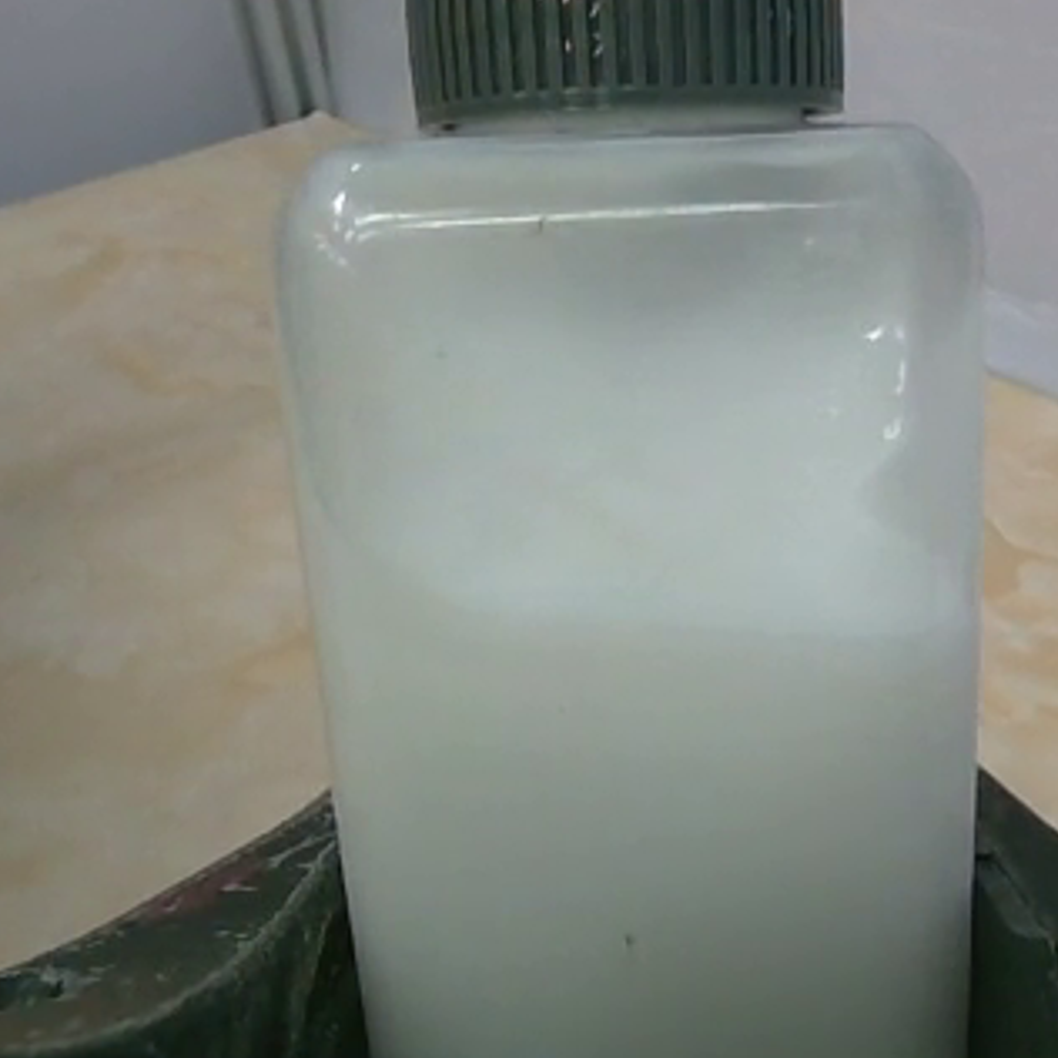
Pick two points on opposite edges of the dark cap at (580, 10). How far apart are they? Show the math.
Real size ≈ 3.3 cm
Endpoints: (410, 16), (838, 1)
Apparent size = √((838 − 410)² + (16 − 1)²) = 428 px
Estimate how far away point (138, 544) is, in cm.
35.5
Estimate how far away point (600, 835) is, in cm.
9.6
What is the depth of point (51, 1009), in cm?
7.3
